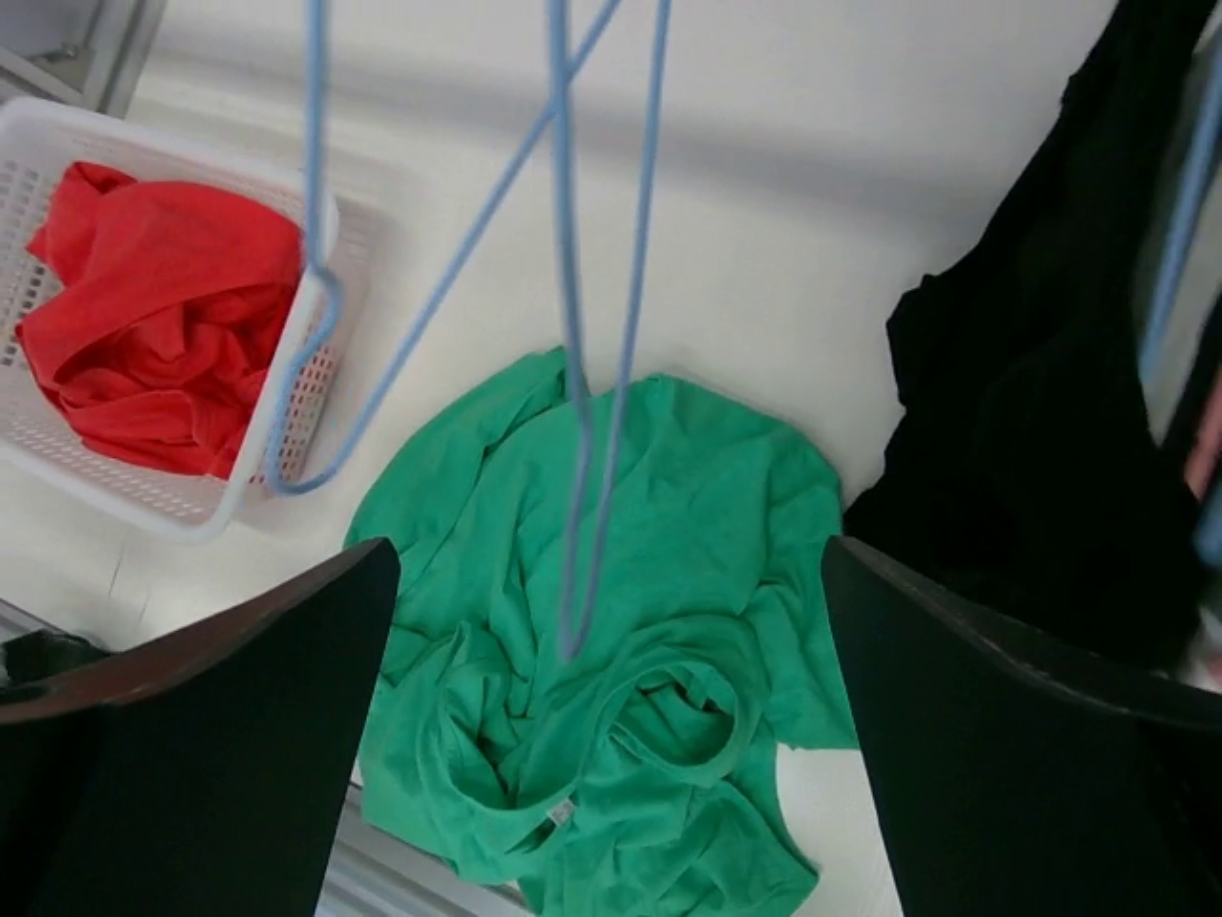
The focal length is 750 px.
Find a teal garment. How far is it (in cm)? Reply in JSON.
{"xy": [604, 782], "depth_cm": 46.5}
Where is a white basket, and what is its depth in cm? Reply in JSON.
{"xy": [44, 134], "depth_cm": 58.8}
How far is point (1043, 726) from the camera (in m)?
0.074
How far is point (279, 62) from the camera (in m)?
0.651
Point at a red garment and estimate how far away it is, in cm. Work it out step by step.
Position in the image: (149, 352)
Edges: (101, 451), (189, 184)
Apparent size = √((189 - 101)² + (451 - 184)²) = 281 px
True size ≈ 21.2 cm
Distance from the camera = focal length · true size / apparent size = 750 · 21.2 / 281 = 56.6 cm
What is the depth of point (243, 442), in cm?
49.4
